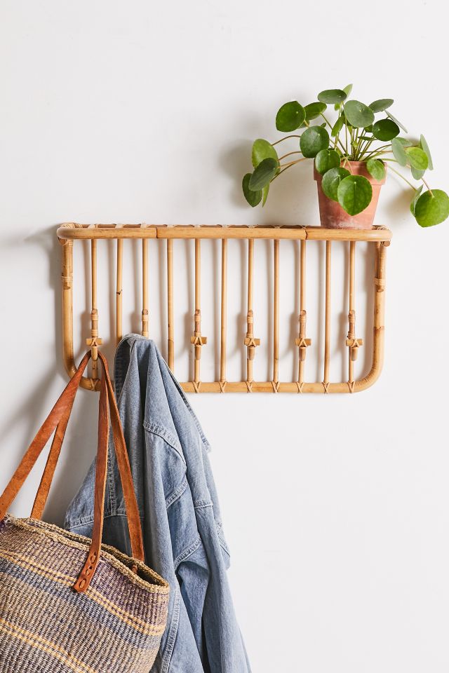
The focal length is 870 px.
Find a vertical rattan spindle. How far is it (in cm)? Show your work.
Location: (224, 318)
Opposite edges: (222, 391), (225, 238)
Apparent size = sqrt((225 - 222)^2 + (391 - 238)^2) = 153 px
Real size: about 28.4 cm
Depth = focal length * real size / apparent size = 870 * 28.4 / 153 = 161.5 cm
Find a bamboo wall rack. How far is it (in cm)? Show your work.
Location: (248, 338)
Opposite edges: (63, 282), (383, 318)
Apparent size = sqrt((383 - 63)^2 + (318 - 282)^2) = 322 px
Real size: about 59.1 cm
Depth = focal length * real size / apparent size = 870 * 59.1 / 322 = 159.7 cm
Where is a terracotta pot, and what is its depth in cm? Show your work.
Location: (337, 212)
Opposite edges: (325, 226), (385, 166)
Apparent size = sqrt((385 - 325)^2 + (226 - 166)^2) = 85 px
Real size: about 14.9 cm
Depth = focal length * real size / apparent size = 870 * 14.9 / 85 = 152.5 cm
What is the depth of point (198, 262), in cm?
157.2
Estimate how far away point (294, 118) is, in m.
1.493
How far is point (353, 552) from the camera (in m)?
1.680
